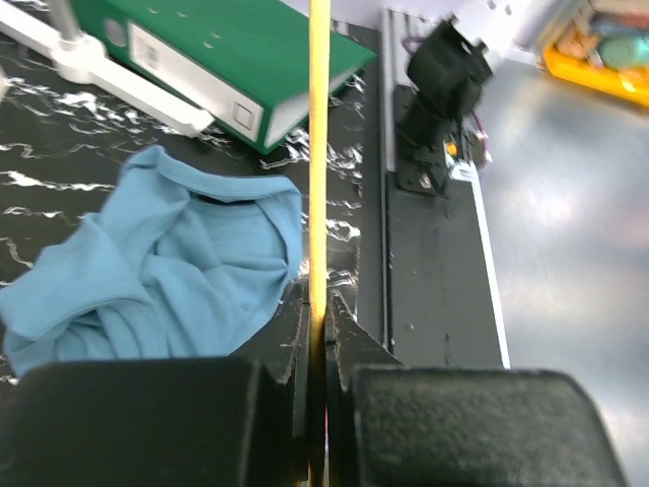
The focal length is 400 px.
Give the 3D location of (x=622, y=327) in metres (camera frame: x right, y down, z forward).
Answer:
(0.349, 0.094, 0.461)

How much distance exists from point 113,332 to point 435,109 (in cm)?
41.7

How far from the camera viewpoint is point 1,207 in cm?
38.0

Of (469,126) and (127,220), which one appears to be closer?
(127,220)

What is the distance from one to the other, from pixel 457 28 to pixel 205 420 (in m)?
0.48

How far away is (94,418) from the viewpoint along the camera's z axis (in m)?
0.03

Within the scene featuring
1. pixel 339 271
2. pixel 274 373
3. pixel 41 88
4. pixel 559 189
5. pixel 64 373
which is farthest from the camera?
pixel 559 189

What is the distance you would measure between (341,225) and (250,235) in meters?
0.10

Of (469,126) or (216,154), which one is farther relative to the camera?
(469,126)

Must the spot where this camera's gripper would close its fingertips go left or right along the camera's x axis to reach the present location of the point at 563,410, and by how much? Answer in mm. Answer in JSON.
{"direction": "right", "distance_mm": 21}

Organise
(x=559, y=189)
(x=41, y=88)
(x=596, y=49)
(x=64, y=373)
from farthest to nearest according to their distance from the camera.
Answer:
(x=596, y=49) → (x=559, y=189) → (x=41, y=88) → (x=64, y=373)

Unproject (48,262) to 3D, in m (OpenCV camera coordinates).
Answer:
(-0.228, 0.012, 0.321)

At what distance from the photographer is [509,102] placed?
0.64m

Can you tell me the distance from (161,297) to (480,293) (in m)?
0.33

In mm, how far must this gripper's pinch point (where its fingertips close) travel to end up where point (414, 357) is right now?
272

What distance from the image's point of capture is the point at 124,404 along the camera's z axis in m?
0.03

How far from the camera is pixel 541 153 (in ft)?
1.94

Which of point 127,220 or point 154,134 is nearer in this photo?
point 127,220

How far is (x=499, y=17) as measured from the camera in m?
0.39

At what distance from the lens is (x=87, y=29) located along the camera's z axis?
48.0 centimetres

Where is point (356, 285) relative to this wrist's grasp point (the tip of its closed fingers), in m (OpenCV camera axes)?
(0.034, 0.021, 0.269)

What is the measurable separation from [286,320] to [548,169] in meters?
0.59

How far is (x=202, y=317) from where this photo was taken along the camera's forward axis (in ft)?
1.10

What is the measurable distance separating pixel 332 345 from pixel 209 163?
408 mm

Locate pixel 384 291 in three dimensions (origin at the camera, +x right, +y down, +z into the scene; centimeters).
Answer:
(6.3, 4.8, 42.4)

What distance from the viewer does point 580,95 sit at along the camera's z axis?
69.7 centimetres

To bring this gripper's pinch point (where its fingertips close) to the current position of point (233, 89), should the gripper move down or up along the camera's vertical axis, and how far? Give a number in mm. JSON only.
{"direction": "up", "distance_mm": 190}
